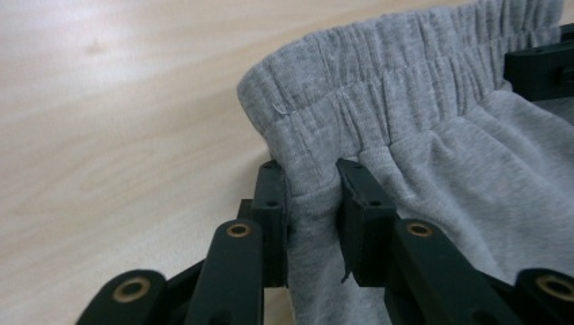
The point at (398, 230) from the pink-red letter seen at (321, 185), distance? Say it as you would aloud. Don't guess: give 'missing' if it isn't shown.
missing

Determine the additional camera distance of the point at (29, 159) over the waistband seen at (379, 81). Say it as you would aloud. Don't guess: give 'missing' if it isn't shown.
Four centimetres

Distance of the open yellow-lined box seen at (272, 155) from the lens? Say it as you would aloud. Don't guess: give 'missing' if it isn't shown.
missing

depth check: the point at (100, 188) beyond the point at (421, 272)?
Yes

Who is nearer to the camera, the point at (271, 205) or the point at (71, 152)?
The point at (271, 205)

